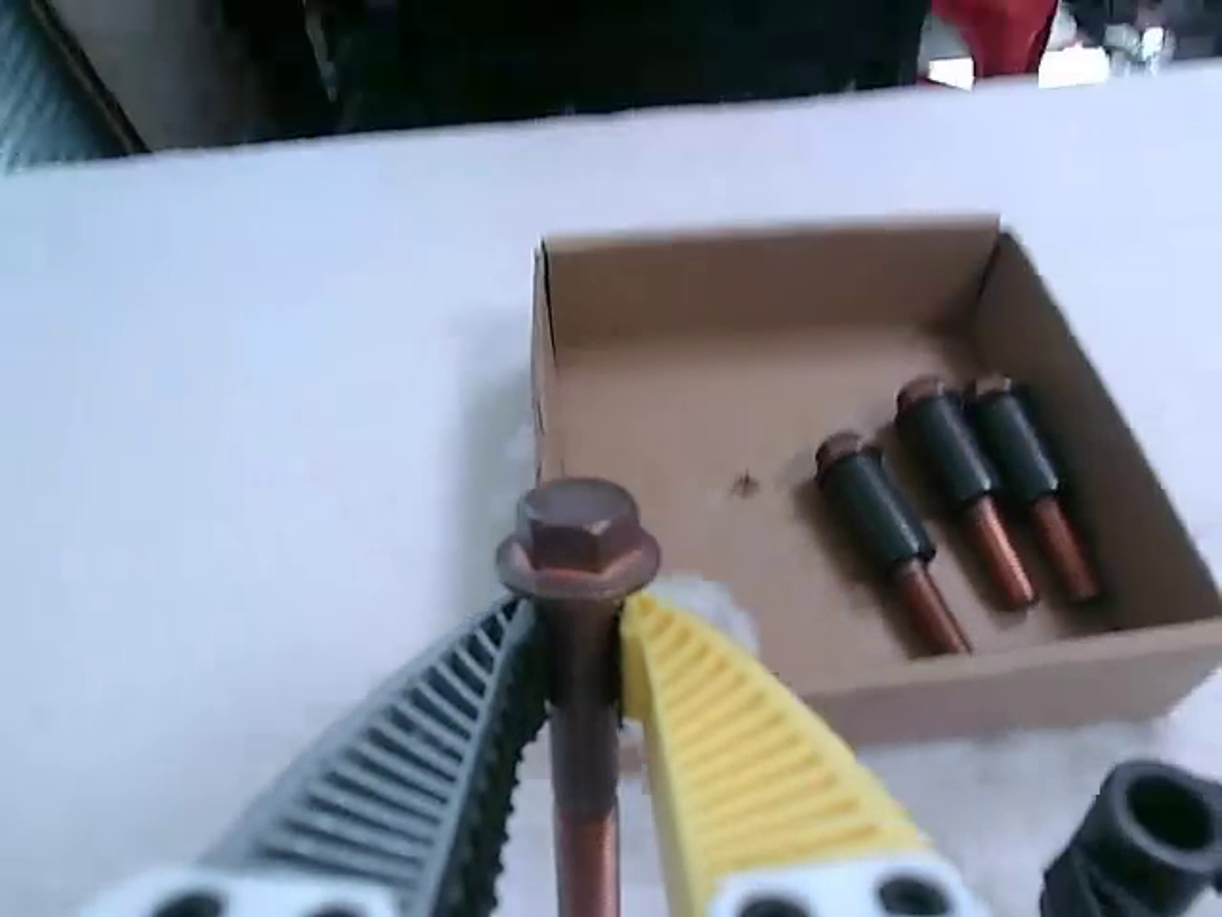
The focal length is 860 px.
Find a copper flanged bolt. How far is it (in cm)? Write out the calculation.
Pixel: (930, 421)
Endpoints: (913, 382), (1025, 606)
Apparent size = √((1025 − 913)² + (606 − 382)²) = 250 px
True size ≈ 7.2 cm
Depth = focal length × true size ÷ apparent size = 860 × 7.2 ÷ 250 = 24.8 cm
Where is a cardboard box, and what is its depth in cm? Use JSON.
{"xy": [701, 358], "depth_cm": 29.8}
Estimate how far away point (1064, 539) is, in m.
0.24
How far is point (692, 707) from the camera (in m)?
0.10
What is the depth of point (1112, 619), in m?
0.23
